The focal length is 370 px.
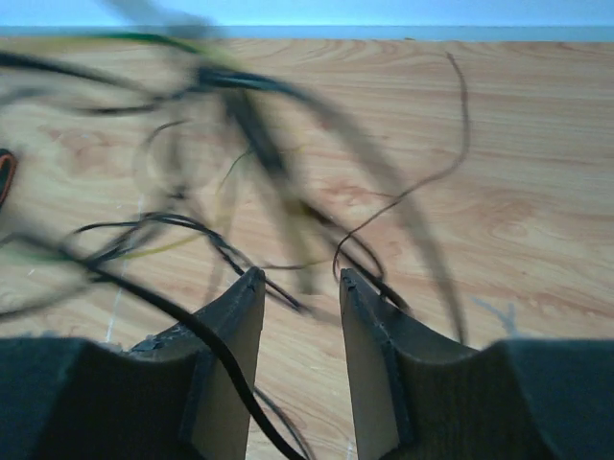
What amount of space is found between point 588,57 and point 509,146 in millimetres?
87

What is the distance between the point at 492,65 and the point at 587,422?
0.33 metres

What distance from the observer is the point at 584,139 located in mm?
259

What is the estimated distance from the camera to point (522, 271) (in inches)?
9.87

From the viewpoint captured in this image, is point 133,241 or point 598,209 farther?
point 133,241

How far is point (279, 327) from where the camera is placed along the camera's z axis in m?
0.29

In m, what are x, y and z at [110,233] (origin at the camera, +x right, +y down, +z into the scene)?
(-0.196, 0.006, 0.376)

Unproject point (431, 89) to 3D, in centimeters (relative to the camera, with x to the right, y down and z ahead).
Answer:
(10.5, -11.4, 30.6)

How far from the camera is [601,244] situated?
0.24 m

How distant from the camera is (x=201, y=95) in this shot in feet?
1.26

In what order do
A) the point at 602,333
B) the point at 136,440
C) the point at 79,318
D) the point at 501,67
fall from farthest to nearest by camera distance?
the point at 79,318 → the point at 501,67 → the point at 602,333 → the point at 136,440

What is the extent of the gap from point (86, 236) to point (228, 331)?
0.37 m

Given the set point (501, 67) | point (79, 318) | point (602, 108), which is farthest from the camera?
point (79, 318)

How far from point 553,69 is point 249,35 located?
28.2cm

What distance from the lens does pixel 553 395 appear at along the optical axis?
0.03 meters

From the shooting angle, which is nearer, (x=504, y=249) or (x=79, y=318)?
(x=504, y=249)

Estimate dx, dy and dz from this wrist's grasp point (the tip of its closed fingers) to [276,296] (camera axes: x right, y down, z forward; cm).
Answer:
(-1.6, 3.6, 15.3)

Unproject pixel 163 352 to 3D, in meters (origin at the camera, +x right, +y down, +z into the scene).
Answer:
(-0.025, 0.022, 0.066)

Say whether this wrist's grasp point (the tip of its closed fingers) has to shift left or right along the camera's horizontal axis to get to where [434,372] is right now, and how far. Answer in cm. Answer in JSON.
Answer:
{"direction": "right", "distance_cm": 2.2}

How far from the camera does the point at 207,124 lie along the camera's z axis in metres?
0.37

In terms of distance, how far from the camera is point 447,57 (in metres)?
0.31

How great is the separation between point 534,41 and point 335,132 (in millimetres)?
170

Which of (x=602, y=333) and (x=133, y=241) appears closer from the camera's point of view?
(x=602, y=333)

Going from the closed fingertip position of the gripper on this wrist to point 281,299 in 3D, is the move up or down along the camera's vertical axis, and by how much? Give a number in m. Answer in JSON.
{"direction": "down", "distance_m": 0.038}

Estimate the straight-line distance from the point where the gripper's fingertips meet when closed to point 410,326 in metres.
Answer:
0.07

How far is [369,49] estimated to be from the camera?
1.099 feet

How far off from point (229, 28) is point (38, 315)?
0.36 meters
